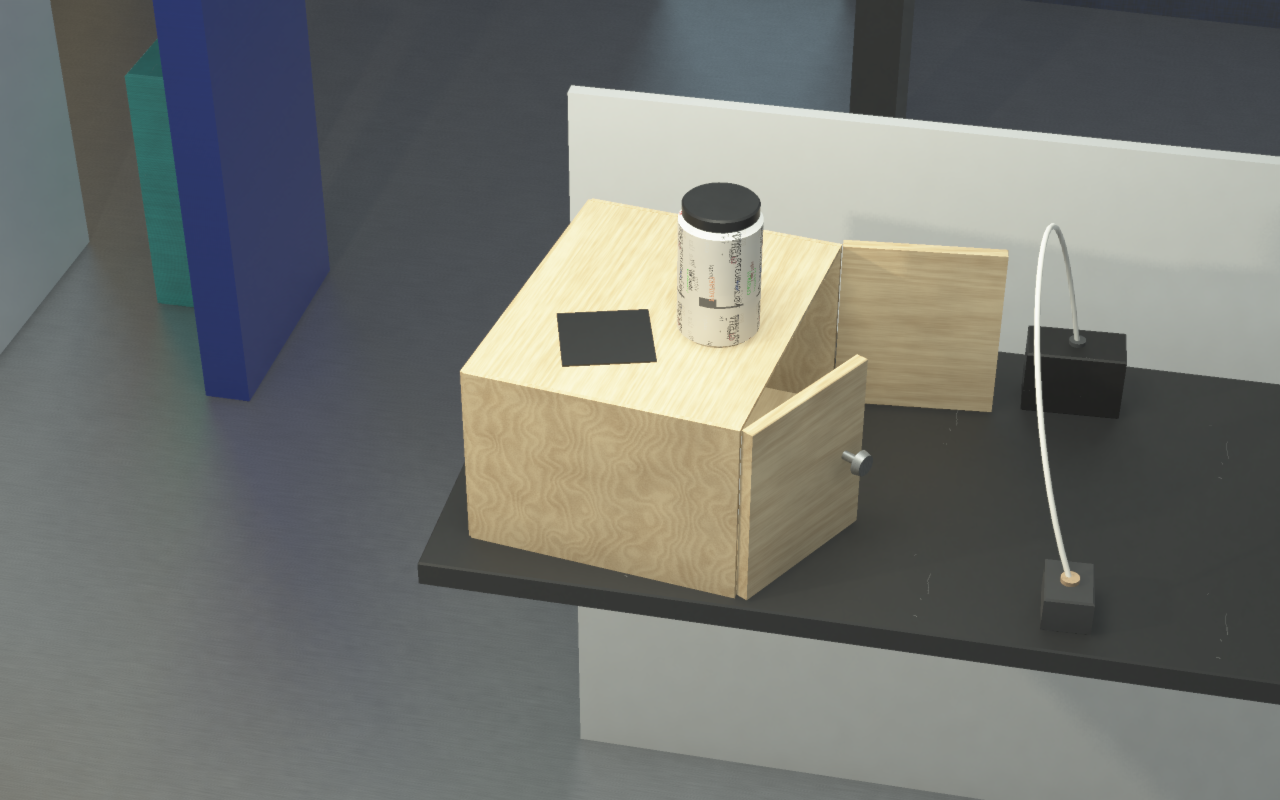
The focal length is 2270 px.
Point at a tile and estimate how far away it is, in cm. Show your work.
Pixel: (606, 338)
Edges: (559, 340), (652, 335)
Size in the image = √((652 - 559)² + (340 - 335)²) = 93 px
Actual size ≈ 9.6 cm
Depth = focal length · actual size / size in the image = 2270 · 9.6 / 93 = 234.3 cm
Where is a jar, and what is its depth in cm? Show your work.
Pixel: (719, 264)
Edges: (716, 347), (722, 182)
Size in the image = √((722 - 716)² + (347 - 182)²) = 165 px
Actual size ≈ 16.7 cm
Depth = focal length · actual size / size in the image = 2270 · 16.7 / 165 = 229.8 cm
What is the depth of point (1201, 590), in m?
2.33
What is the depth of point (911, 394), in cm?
258.4
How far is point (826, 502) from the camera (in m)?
2.36
